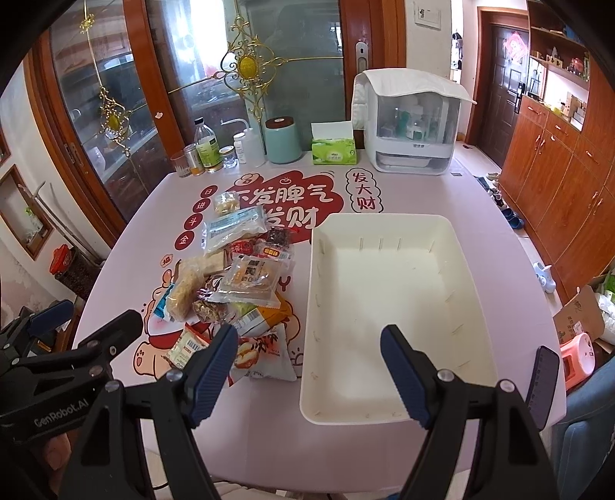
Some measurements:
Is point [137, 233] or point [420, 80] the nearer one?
Should be point [420, 80].
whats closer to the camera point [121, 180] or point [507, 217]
That's point [121, 180].
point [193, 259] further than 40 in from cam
no
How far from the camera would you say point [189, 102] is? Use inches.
The depth is 23.4 in.
